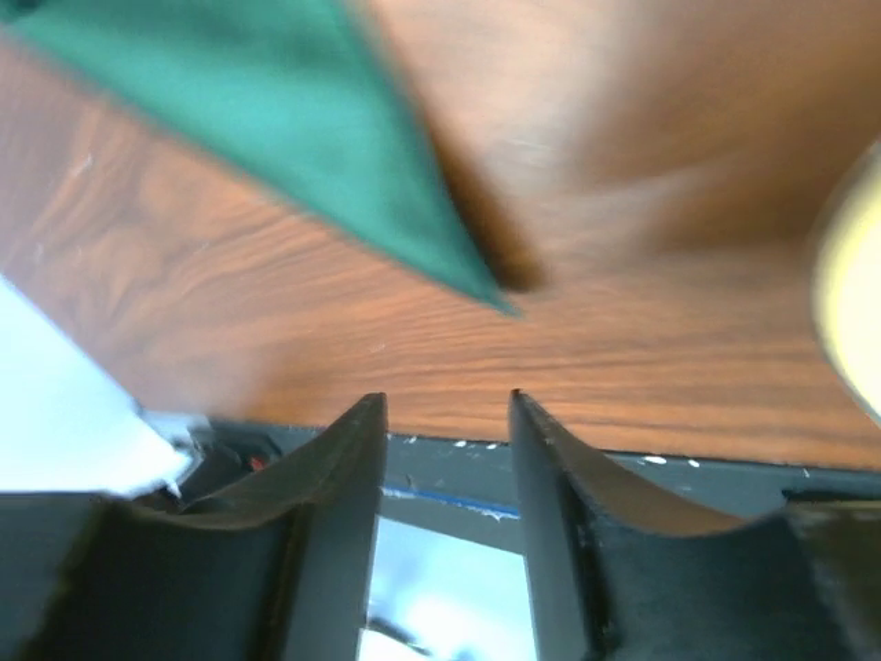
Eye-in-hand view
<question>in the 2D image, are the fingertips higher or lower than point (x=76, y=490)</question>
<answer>Higher</answer>
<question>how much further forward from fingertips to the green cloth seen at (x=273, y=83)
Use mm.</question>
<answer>105</answer>
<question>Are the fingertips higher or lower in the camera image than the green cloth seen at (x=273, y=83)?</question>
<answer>Lower</answer>
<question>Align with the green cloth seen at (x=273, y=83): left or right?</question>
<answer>left</answer>
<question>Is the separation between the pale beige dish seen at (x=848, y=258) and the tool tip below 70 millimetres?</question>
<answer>Nope</answer>
